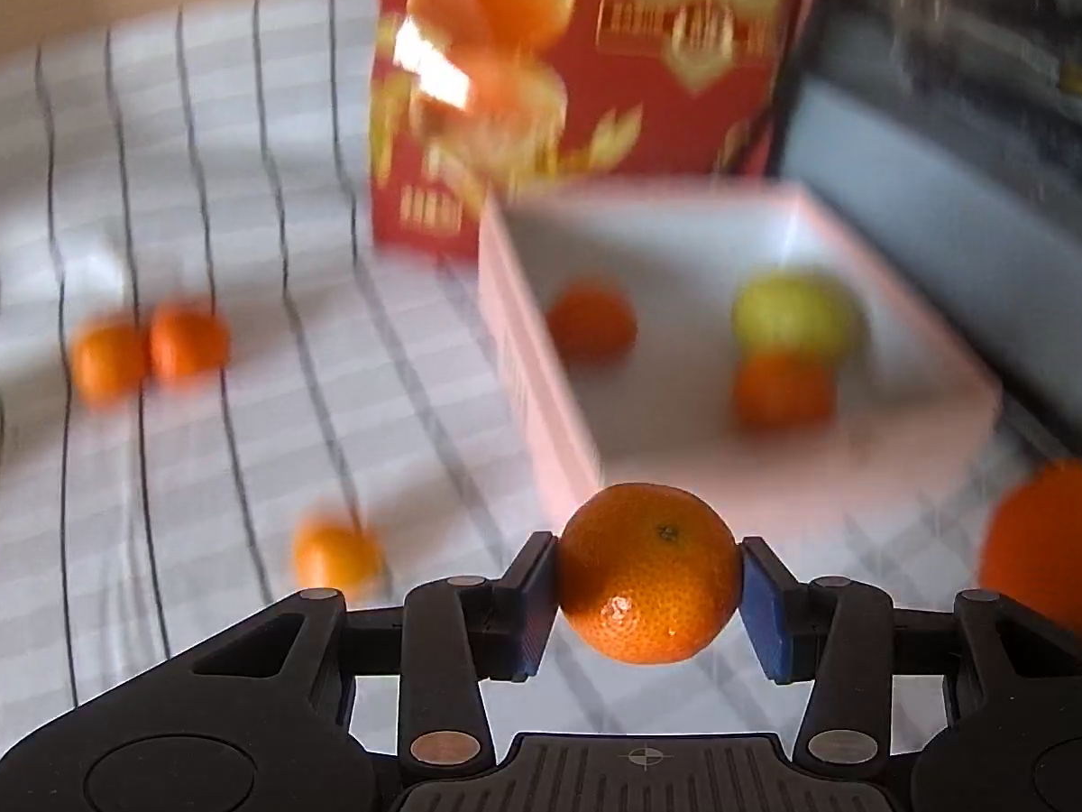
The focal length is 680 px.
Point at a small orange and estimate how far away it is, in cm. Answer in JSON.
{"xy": [648, 565], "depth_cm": 12.5}
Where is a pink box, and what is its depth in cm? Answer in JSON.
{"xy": [678, 255], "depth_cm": 39.3}
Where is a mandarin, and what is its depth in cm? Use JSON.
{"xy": [1074, 549], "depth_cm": 16.8}
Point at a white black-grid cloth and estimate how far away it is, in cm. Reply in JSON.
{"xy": [147, 161], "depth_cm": 29.5}
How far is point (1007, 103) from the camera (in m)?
0.36
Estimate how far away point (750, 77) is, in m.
0.36
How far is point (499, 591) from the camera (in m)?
0.10
